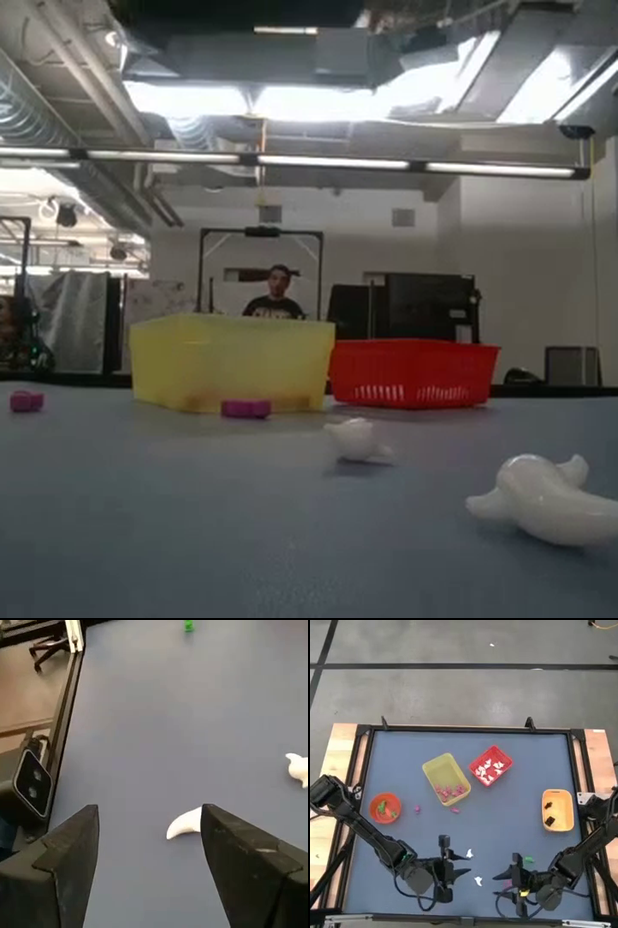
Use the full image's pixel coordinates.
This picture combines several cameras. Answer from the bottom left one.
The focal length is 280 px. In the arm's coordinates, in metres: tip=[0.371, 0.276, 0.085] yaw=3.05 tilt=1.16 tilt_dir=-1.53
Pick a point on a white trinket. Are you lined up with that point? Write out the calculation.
White trinket: pixel (185, 823)
Going straight down, the gripper lands at: (182, 901)
Error right in the image ≈ 0.010 m
Error up in the image ≈ 0.047 m
Image right, in the arm's axes = (cos(yaw), sin(yaw)) = (cos(3.05), sin(3.05)) = (-0.996, 0.091)
Image up, in the arm's axes = (-sin(yaw), cos(yaw)) = (-0.091, -0.996)
Move = error right × image right + error up × image up = 0.010 × (-0.996, 0.091) + 0.047 × (-0.091, -0.996) = (-0.014, -0.046) m
Target = tip + move = (0.371, 0.276) + (-0.014, -0.046) = (0.357, 0.230) m
Length of the move = √((-0.014)² + (-0.046)²) = 0.048 m
Lined up (within 0.02 m)? 0.048 ≥ 0.02, so no
